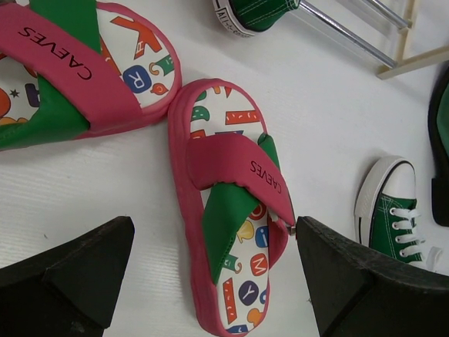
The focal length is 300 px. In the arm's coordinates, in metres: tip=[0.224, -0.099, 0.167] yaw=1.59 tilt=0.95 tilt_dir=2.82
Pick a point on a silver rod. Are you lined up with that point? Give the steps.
Silver rod: pixel (359, 42)
Where the gripper would land, going straight down: (150, 204)
Error right in the picture ≈ 0.244 m
Error up in the picture ≈ 0.189 m
Picture right, in the arm's axes = (cos(yaw), sin(yaw)) = (cos(1.59), sin(1.59)) = (-0.019, 1.000)
Picture up, in the arm's axes = (-sin(yaw), cos(yaw)) = (-1.000, -0.019)
Move = error right × picture right + error up × picture up = 0.244 × (-0.019, 1.000) + 0.189 × (-1.000, -0.019) = (-0.194, 0.240) m
New position = tip + move = (0.224, -0.099) + (-0.194, 0.240) = (0.030, 0.141) m
Distance to move = √((-0.194)² + 0.240²) = 0.309 m
Lined up (within 0.02 m)? 0.309 ≥ 0.02, so no
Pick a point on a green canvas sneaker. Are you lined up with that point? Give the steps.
Green canvas sneaker: pixel (387, 212)
Where the gripper would land, going straight down: (150, 204)
Error right in the picture ≈ 0.289 m
Error up in the picture ≈ -0.020 m
Picture right, in the arm's axes = (cos(yaw), sin(yaw)) = (cos(1.59), sin(1.59)) = (-0.019, 1.000)
Picture up, in the arm's axes = (-sin(yaw), cos(yaw)) = (-1.000, -0.019)
Move = error right × picture right + error up × picture up = 0.289 × (-0.019, 1.000) + (-0.020) × (-1.000, -0.019) = (0.015, 0.289) m
New position = tip + move = (0.224, -0.099) + (0.015, 0.289) = (0.239, 0.190) m
Distance to move = √(0.015² + 0.289²) = 0.289 m
Lined up (within 0.02 m)? 0.289 ≥ 0.02, so no
